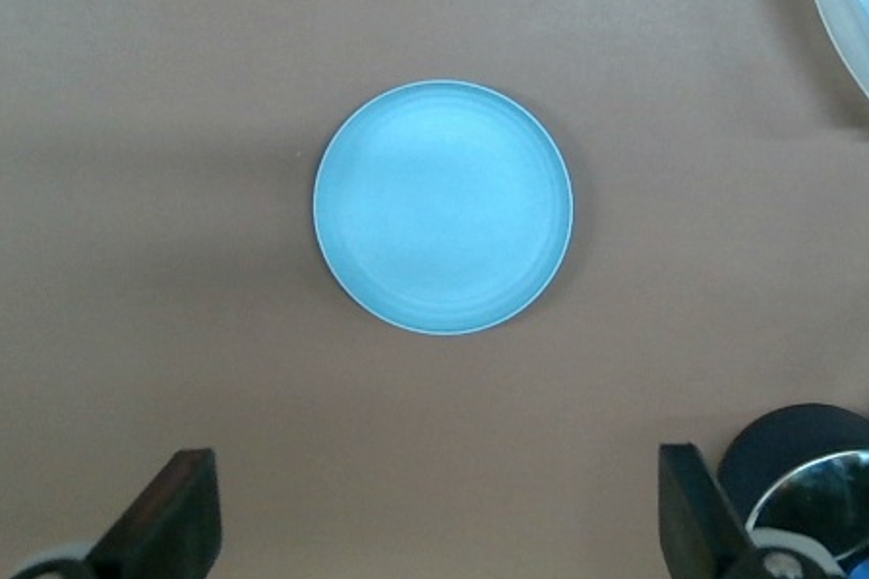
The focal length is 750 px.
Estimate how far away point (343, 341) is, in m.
0.622
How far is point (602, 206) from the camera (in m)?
0.602
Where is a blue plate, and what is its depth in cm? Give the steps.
Pixel: (444, 206)
Endpoints: (312, 207), (573, 207)
Size in the image = 573 - 312 = 261 px
True size ≈ 20.4 cm
Depth = focal length * true size / size in the image = 750 * 20.4 / 261 = 58.6 cm
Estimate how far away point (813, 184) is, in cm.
59.7
